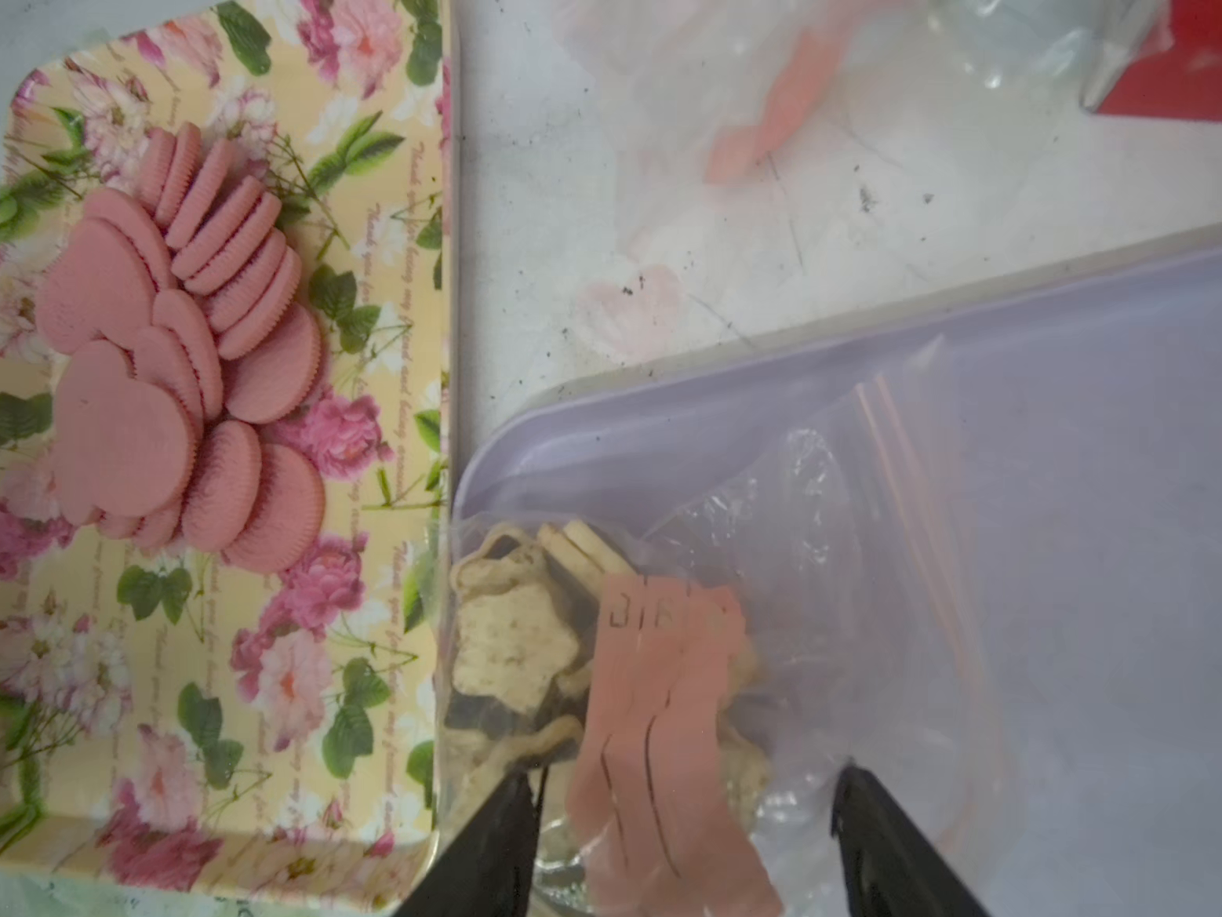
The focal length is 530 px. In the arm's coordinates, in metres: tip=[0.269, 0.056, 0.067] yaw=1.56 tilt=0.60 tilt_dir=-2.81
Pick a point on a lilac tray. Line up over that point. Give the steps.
Lilac tray: at (1201, 413)
Spot straight below the gripper: (736, 702)
Error right in the image ≈ 0.118 m
Error up in the image ≈ 0.073 m
Image right, in the arm's axes = (cos(yaw), sin(yaw)) = (cos(1.56), sin(1.56)) = (0.011, 1.000)
Image up, in the arm's axes = (-sin(yaw), cos(yaw)) = (-1.000, 0.011)
Move = error right × image right + error up × image up = 0.118 × (0.011, 1.000) + 0.073 × (-1.000, 0.011) = (-0.072, 0.119) m
New position = tip + move = (0.269, 0.056) + (-0.072, 0.119) = (0.197, 0.175) m
Length of the move = √((-0.072)² + 0.119²) = 0.139 m
Already lined up (within 0.02 m)? 0.139 ≥ 0.02, so no
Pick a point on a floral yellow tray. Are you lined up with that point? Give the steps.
Floral yellow tray: at (192, 714)
Spot straight below the gripper: (736, 702)
Error right in the image ≈ -0.198 m
Error up in the image ≈ -0.016 m
Image right, in the arm's axes = (cos(yaw), sin(yaw)) = (cos(1.56), sin(1.56)) = (0.011, 1.000)
Image up, in the arm's axes = (-sin(yaw), cos(yaw)) = (-1.000, 0.011)
Move = error right × image right + error up × image up = -0.198 × (0.011, 1.000) + (-0.016) × (-1.000, 0.011) = (0.014, -0.198) m
New position = tip + move = (0.269, 0.056) + (0.014, -0.198) = (0.283, -0.142) m
Length of the move = √(0.014² + (-0.198)²) = 0.198 m
Lined up (within 0.02 m)? 0.198 ≥ 0.02, so no
